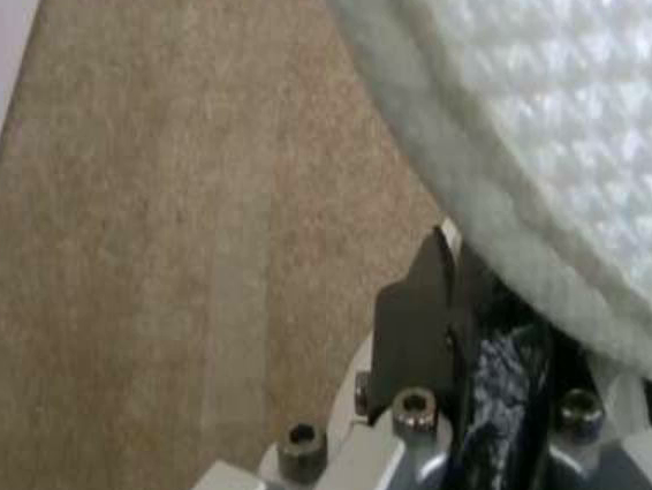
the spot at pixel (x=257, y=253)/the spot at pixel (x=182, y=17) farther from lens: the spot at pixel (x=182, y=17)
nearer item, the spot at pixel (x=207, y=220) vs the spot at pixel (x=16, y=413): the spot at pixel (x=16, y=413)
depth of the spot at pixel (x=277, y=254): 53.0 cm
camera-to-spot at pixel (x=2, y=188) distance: 54.8 cm
